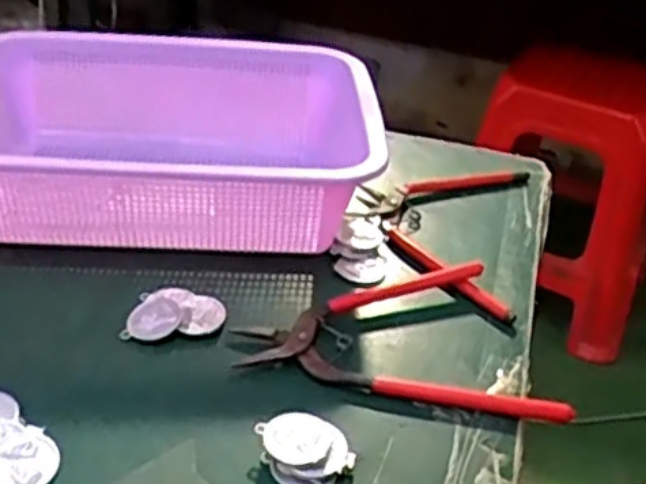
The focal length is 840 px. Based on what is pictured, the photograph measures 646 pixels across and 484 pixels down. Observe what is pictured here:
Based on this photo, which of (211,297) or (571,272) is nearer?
(211,297)

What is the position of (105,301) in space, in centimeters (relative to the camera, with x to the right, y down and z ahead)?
(-11.9, 3.2, 45.6)

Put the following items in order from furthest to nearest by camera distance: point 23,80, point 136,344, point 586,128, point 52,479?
point 586,128 > point 23,80 > point 136,344 > point 52,479

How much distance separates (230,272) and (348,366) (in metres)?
0.095

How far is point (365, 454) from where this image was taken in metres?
0.382

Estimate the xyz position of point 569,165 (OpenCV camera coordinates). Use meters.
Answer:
(0.620, -0.194, 2.110)

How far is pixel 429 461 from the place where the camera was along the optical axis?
385mm

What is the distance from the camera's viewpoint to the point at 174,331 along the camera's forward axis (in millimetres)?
430

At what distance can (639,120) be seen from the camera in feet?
4.533

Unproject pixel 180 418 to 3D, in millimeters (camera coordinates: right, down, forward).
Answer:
(-66, 82, 389)

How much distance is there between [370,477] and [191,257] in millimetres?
180

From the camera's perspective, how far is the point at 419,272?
50.1cm

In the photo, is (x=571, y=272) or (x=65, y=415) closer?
(x=65, y=415)

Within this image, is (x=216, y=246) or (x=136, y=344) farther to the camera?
(x=216, y=246)

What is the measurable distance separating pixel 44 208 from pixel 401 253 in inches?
8.38

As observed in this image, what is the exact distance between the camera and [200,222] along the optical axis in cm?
47.6

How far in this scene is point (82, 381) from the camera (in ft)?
1.320

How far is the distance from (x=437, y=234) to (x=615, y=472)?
1041 millimetres

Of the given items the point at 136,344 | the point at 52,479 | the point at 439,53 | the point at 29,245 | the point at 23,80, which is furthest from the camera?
the point at 439,53

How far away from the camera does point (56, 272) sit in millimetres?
472

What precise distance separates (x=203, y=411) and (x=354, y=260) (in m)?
0.147

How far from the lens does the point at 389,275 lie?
49.5cm

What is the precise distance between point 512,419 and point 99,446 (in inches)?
7.64
